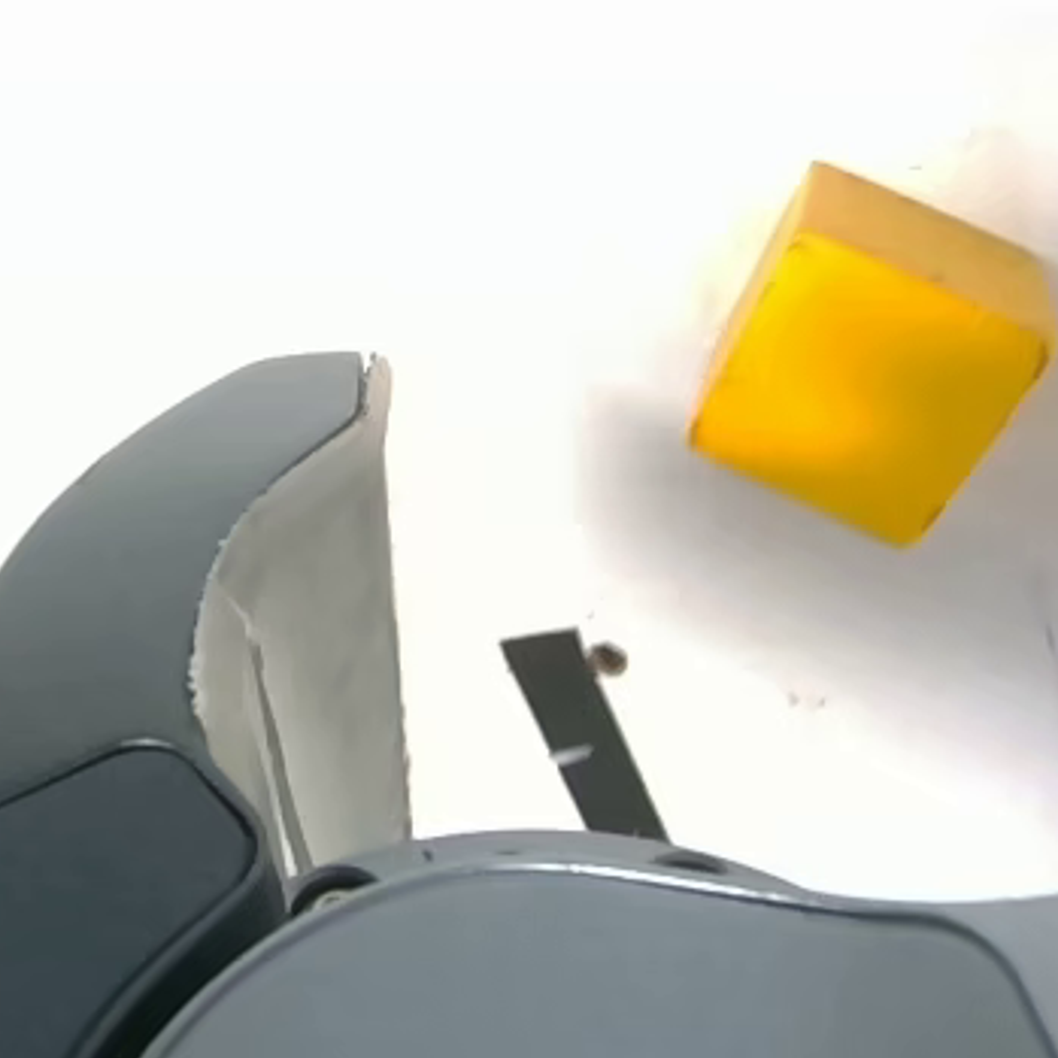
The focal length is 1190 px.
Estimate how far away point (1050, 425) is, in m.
0.210
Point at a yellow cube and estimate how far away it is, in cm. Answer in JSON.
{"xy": [889, 338], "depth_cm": 17.3}
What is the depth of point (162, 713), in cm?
7.6
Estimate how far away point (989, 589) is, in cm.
22.7
